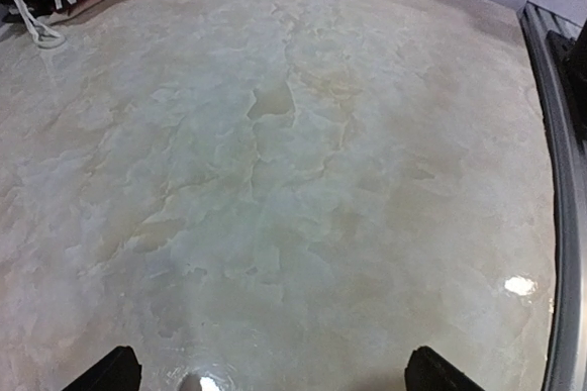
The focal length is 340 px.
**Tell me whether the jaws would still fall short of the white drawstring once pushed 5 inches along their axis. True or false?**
true

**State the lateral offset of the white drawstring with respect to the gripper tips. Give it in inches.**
To line the gripper up with the white drawstring, it needs to move 10.7 inches to the left.

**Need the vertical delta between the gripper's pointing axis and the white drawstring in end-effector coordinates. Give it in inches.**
Measured in the wrist cam image, the white drawstring's vertical distance from the end effector's aim line is 4.8 inches up.

